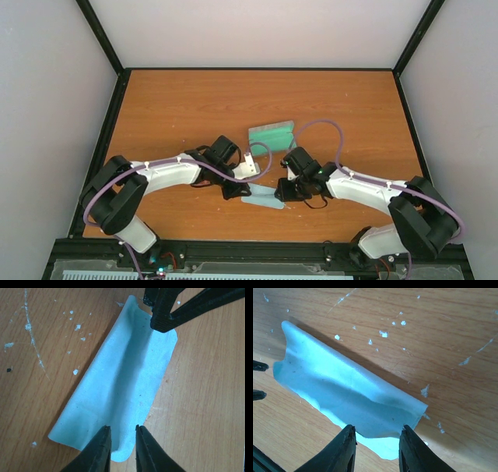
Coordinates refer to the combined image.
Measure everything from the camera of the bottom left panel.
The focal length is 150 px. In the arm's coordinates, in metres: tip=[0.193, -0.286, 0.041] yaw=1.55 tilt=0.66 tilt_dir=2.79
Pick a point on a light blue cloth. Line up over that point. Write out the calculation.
Light blue cloth: at (122, 380)
Going straight down, the gripper lands at: (113, 429)
Offset right in the image: about 0.008 m
Offset up in the image: about 0.041 m
Image right, in the arm's axes = (cos(yaw), sin(yaw)) = (cos(1.55), sin(1.55)) = (0.021, 1.000)
Image up, in the arm's axes = (-sin(yaw), cos(yaw)) = (-1.000, 0.021)
Move = offset right * image right + offset up * image up = 0.008 * (0.021, 1.000) + 0.041 * (-1.000, 0.021) = (-0.041, 0.009) m
Goal = tip + move = (0.193, -0.286) + (-0.041, 0.009) = (0.152, -0.277) m
Length of the move = sqrt((-0.041)^2 + 0.009^2) = 0.042 m
Already lined up (within 0.02 m)? 0.042 >= 0.02, so no
